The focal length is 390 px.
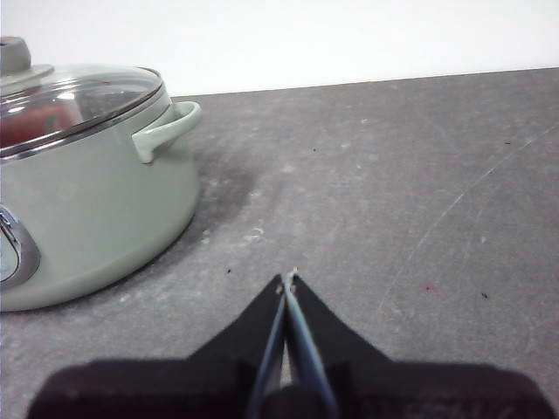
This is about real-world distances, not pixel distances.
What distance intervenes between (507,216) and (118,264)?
0.327m

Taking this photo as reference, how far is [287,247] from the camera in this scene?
35.2cm

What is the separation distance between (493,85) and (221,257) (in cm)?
51.5

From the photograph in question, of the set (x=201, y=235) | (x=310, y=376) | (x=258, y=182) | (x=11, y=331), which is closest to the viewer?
(x=310, y=376)

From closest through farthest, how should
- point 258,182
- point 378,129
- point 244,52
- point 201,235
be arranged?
point 201,235
point 258,182
point 378,129
point 244,52

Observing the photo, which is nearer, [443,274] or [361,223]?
[443,274]

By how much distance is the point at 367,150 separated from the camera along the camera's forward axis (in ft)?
1.614

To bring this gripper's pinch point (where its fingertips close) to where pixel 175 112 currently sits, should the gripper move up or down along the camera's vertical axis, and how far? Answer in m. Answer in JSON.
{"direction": "up", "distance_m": 0.111}

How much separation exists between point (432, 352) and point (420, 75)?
1.936 feet

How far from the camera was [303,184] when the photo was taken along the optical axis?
0.445 metres

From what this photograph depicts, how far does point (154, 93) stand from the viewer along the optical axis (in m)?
0.330

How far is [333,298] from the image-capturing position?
291mm

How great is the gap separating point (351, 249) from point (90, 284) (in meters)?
0.211

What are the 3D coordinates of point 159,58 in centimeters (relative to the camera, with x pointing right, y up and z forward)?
(-26.2, 31.0, 81.6)

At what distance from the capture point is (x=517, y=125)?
0.487 m

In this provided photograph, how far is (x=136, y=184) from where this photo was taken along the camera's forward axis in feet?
1.007

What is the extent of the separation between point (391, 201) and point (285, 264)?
131 millimetres

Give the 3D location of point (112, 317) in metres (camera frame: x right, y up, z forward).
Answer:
(-0.136, -0.085, 0.309)

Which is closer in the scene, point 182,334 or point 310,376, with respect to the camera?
point 310,376

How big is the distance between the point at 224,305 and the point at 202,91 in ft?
2.078

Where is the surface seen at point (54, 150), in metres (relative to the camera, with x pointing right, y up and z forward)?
(-0.153, 0.038, 0.261)

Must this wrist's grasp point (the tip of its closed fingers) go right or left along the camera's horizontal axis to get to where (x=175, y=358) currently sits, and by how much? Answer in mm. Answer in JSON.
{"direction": "left", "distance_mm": 75}

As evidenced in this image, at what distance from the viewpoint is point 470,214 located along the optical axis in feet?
1.157

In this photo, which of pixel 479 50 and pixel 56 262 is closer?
pixel 56 262

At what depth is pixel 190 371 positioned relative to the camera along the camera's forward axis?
55mm

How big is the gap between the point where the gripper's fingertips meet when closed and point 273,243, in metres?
0.225

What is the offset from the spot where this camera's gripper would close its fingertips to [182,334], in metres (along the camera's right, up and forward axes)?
(-0.074, -0.065, 0.150)
